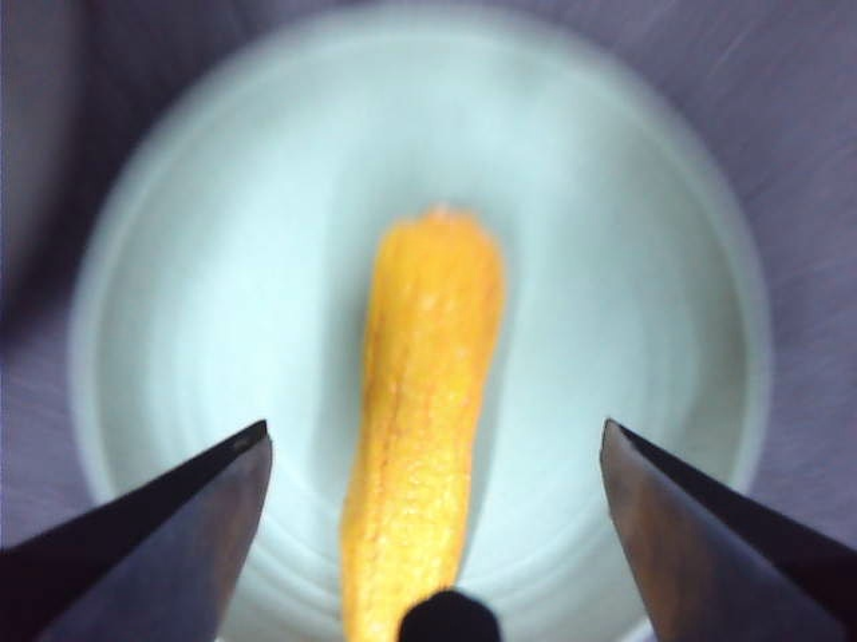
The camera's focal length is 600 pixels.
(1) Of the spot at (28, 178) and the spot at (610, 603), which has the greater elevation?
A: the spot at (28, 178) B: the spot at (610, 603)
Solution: A
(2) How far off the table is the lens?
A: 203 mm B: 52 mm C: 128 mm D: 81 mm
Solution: A
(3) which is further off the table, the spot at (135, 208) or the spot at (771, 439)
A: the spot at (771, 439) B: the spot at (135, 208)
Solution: B
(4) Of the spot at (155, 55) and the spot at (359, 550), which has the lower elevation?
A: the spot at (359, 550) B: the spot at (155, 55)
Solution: B
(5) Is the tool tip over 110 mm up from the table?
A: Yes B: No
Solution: B
